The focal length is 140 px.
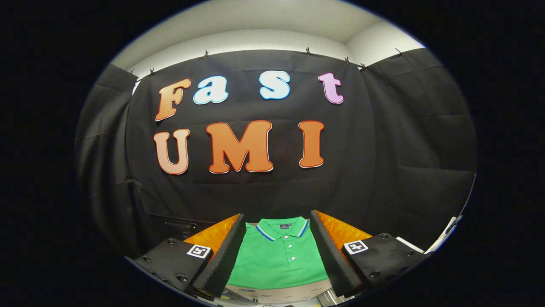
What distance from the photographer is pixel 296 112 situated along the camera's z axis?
2.605 feet

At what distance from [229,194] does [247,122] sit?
1.600 feet

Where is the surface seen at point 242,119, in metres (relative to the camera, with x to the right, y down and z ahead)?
(-0.189, -0.235, 0.733)

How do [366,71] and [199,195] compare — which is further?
[366,71]

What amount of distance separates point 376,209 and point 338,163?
65.3cm

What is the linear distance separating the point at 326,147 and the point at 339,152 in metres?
0.118

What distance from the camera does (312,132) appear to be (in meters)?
0.814

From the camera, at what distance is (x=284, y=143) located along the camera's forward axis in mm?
784

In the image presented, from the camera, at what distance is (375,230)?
32.43 inches

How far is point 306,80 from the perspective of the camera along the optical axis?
80.7 cm

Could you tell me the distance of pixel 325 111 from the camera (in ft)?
2.733

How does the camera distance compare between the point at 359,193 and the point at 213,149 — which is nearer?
the point at 213,149

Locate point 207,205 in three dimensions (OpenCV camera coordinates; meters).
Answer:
(-0.429, 0.352, 0.725)

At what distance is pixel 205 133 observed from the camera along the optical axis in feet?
2.269

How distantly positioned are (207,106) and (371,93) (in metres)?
1.301

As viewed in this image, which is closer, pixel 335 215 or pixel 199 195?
pixel 199 195

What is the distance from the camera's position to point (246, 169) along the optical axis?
749mm

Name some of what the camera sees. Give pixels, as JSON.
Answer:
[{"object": "polo shirt", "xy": [279, 262]}, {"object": "black cloth wall", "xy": [408, 170]}]
